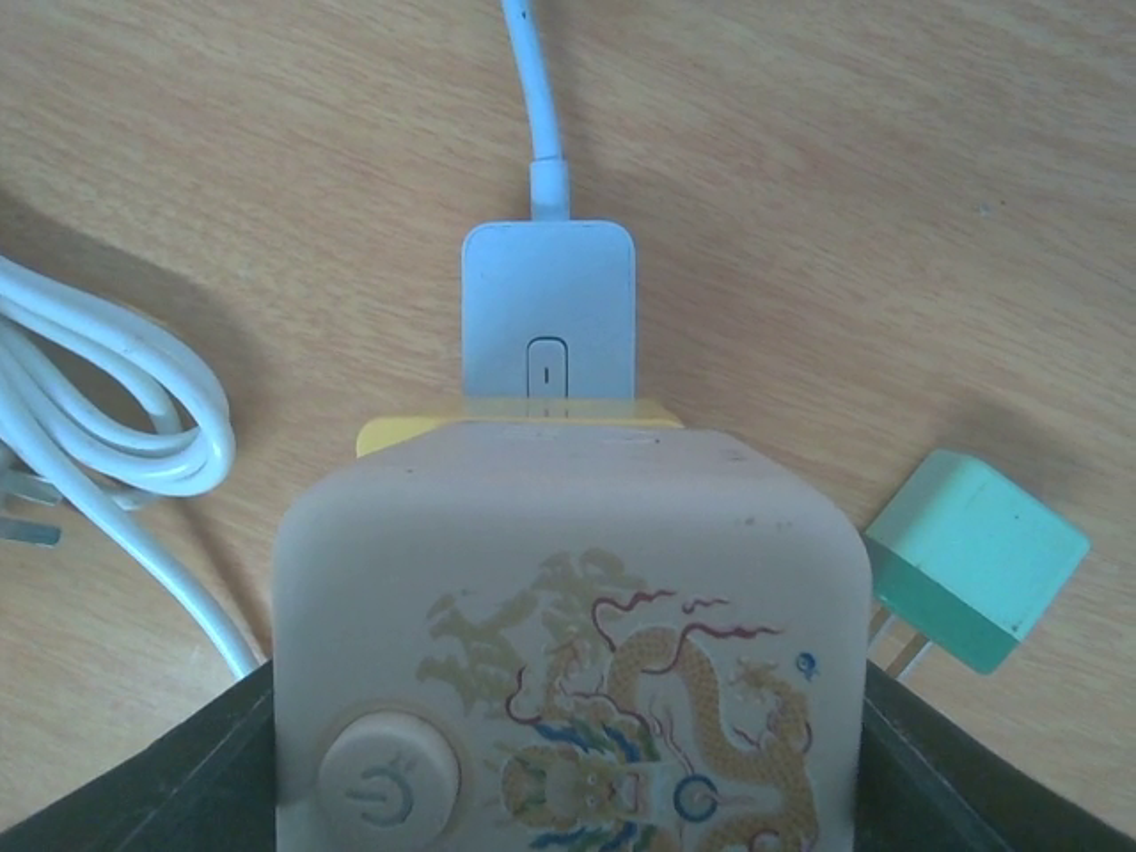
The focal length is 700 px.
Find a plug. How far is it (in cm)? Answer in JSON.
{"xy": [551, 283], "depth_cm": 16.3}
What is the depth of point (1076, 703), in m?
0.196
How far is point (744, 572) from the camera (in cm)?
6.5
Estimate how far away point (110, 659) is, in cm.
21.1
